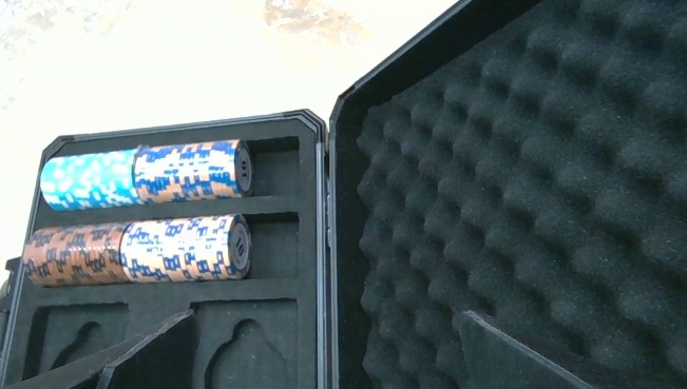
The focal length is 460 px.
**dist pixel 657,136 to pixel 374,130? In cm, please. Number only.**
15.8

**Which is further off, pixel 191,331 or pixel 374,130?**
pixel 374,130

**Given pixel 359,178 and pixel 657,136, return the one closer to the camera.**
pixel 657,136

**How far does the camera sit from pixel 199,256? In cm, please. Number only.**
26.1

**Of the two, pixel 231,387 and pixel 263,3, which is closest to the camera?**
pixel 231,387

